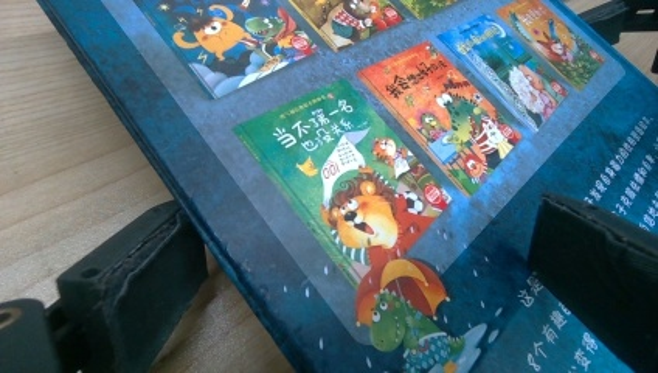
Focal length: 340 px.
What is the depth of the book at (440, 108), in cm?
11.3
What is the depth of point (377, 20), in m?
0.124
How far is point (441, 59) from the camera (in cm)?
12.5
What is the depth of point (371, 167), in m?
0.094
